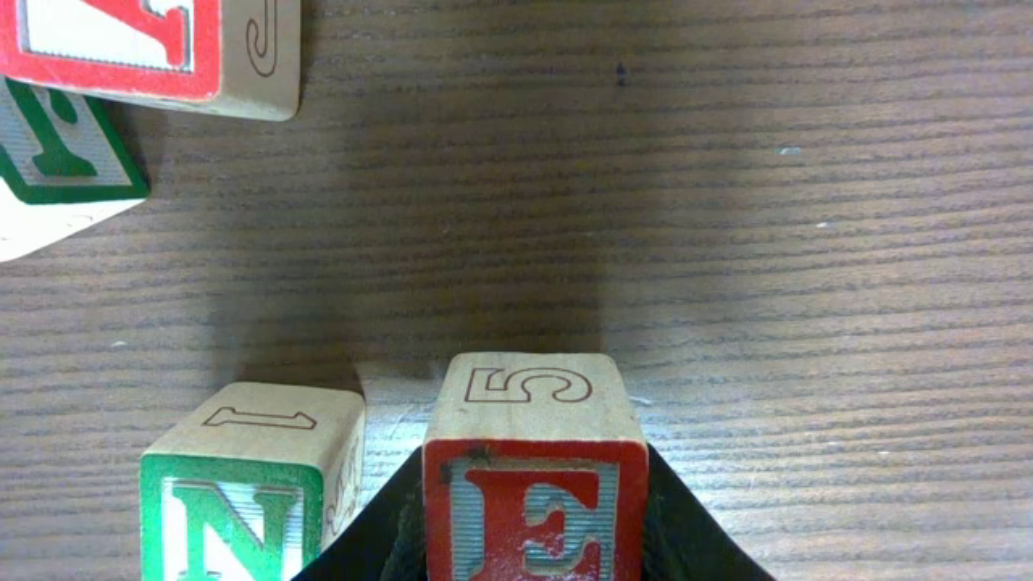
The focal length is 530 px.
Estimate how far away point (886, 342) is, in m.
0.12
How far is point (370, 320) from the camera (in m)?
0.11
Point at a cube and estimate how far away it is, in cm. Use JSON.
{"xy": [536, 451], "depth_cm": 6.7}
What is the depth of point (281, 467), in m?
0.09
